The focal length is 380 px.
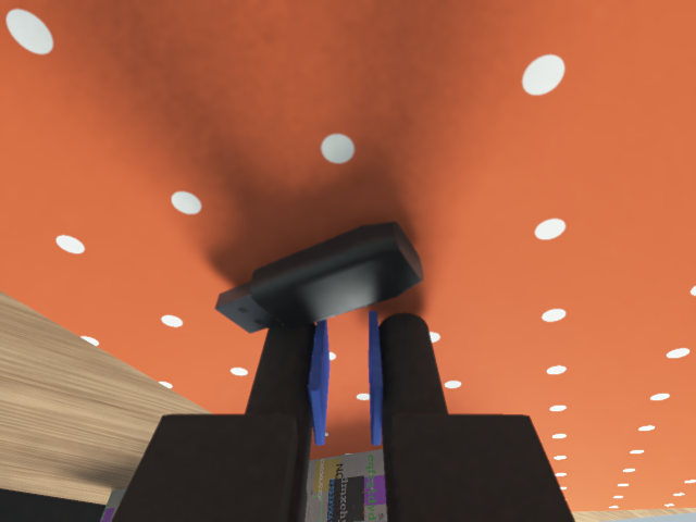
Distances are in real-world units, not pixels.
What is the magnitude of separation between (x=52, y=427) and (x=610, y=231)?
22.1cm

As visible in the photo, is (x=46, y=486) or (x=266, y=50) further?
(x=46, y=486)

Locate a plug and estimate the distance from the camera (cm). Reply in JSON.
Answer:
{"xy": [326, 280], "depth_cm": 7.3}

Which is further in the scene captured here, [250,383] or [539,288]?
[250,383]

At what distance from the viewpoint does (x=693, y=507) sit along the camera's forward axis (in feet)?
0.80

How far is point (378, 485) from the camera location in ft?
0.55

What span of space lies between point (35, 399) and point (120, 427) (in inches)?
1.39

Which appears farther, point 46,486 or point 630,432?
point 46,486

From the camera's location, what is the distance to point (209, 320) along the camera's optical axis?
0.331 ft

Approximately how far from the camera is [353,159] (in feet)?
0.21

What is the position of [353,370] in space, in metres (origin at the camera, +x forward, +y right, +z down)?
(0.120, 0.002, 0.034)

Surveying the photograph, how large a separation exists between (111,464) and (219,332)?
174 mm

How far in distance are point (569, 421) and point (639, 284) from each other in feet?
0.28

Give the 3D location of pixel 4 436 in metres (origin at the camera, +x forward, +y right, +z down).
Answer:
(0.183, -0.163, 0.084)

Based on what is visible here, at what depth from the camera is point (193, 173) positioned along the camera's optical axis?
0.219 feet

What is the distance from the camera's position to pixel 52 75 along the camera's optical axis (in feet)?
0.18

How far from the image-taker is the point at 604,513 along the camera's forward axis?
0.27m

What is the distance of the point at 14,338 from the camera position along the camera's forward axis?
0.369ft
